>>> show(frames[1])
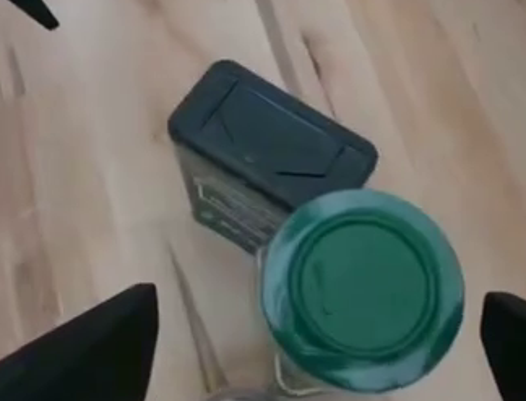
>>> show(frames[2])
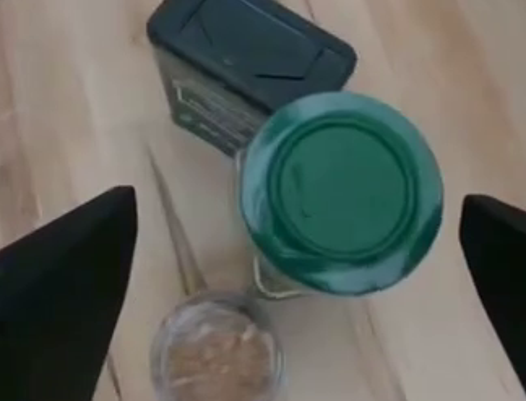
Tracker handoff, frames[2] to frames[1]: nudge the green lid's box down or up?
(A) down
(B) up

(A)

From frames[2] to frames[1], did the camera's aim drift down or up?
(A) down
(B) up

(B)

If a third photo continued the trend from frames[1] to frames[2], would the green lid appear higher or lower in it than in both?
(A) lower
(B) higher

(B)

